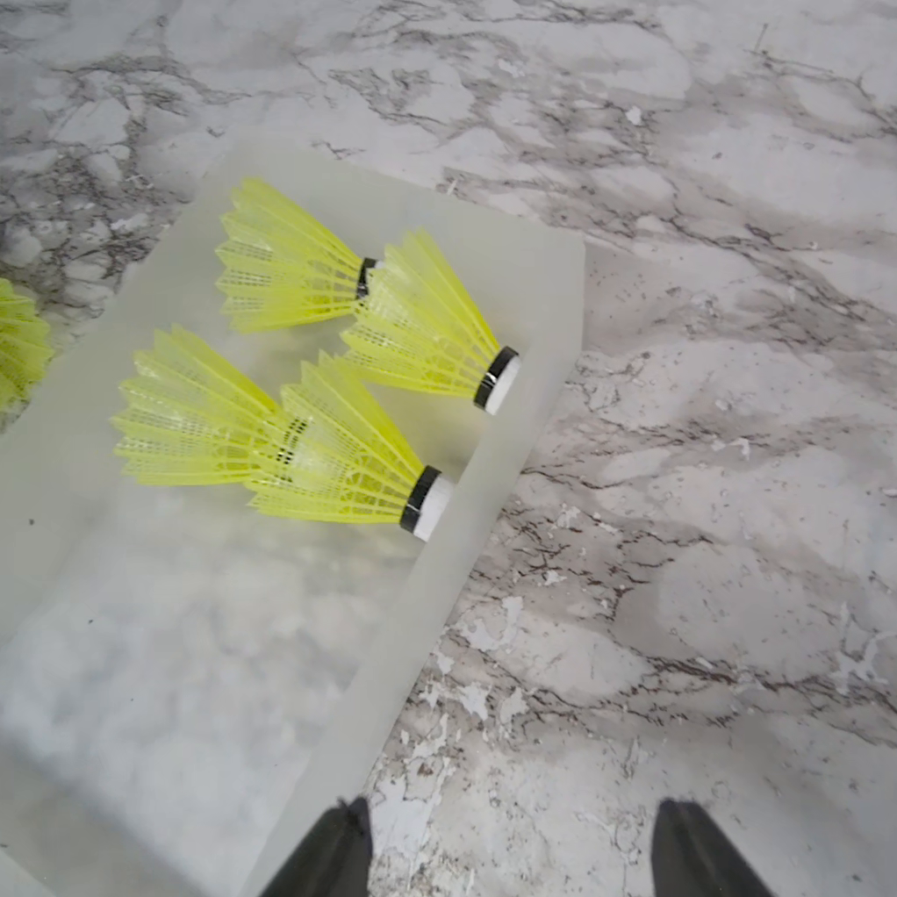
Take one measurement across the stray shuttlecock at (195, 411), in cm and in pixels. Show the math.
True size ≈ 5.1 cm
Edge pixels: (161, 484), (222, 358)
Size in the image = √((222 - 161)² + (484 - 358)²) = 140 px
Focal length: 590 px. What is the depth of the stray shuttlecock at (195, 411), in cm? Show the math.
Depth = focal length · true size / size in the image = 590 · 5.1 / 140 = 21.5 cm
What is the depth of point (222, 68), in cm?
37.1
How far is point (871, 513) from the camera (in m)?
0.230
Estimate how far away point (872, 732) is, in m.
0.204
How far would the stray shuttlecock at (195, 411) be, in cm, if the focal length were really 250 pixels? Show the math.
Depth = focal length · true size / size in the image = 250 · 5.1 / 140 = 9.1 cm
